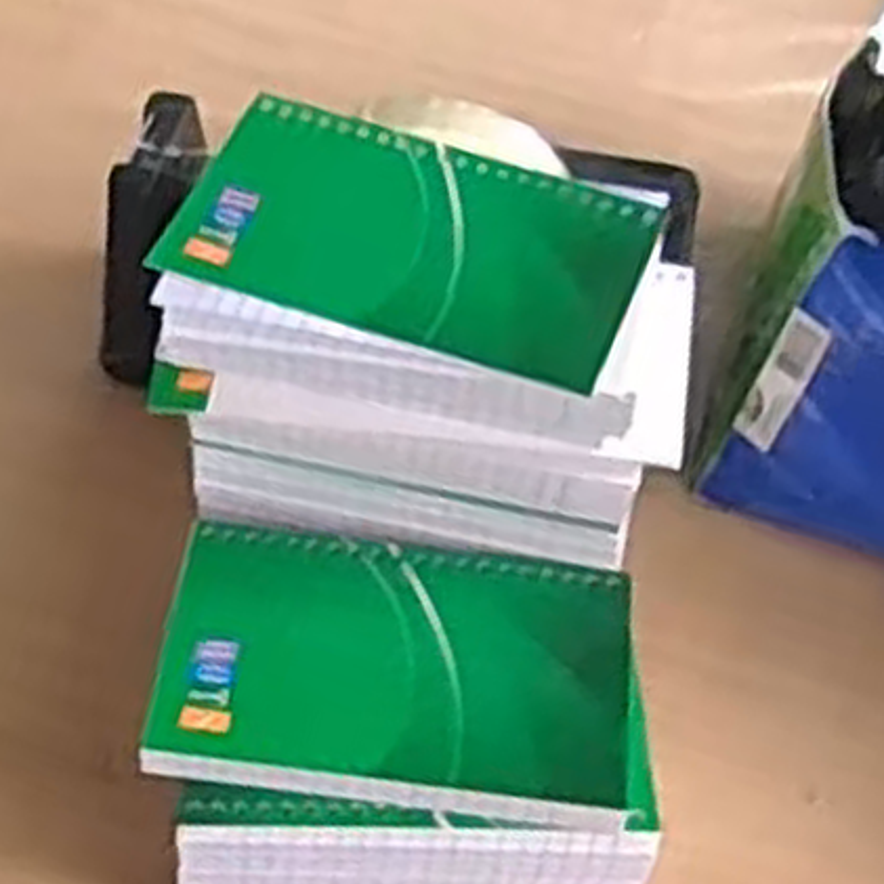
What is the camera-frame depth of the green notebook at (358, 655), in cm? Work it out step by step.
Edge pixels: (158, 649), (638, 711)
Real size across the view ≈ 13.5 cm
Size in the image = √((638 - 158)² + (711 - 649)²) = 484 px
Focal length ≈ 1660 px
Distance = focal length × real size / size in the image = 1660 × 13.5 / 484 = 46.3 cm
